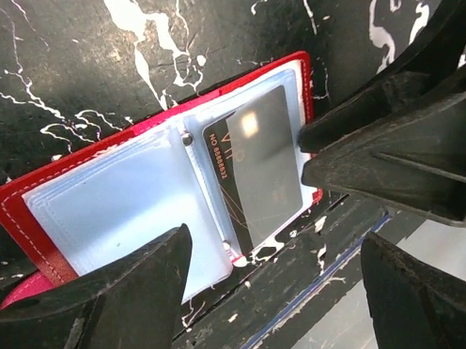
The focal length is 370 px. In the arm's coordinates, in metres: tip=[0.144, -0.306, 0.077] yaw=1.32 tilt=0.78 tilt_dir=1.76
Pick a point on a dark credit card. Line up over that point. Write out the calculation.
Dark credit card: at (250, 144)
Spot straight below the gripper: (206, 186)
Offset right in the image: about 0.026 m
Offset up in the image: about 0.015 m
Image right, in the arm's axes = (cos(yaw), sin(yaw)) = (cos(1.32), sin(1.32)) = (0.248, 0.969)
Image up, in the arm's axes = (-sin(yaw), cos(yaw)) = (-0.969, 0.248)
Move = offset right * image right + offset up * image up = 0.026 * (0.248, 0.969) + 0.015 * (-0.969, 0.248) = (-0.008, 0.029) m
New position = tip + move = (0.144, -0.306) + (-0.008, 0.029) = (0.136, -0.277) m
Distance to move = sqrt((-0.008)^2 + 0.029^2) = 0.030 m
Lined up to begin with (within 0.02 m)? 0.030 >= 0.02, so no
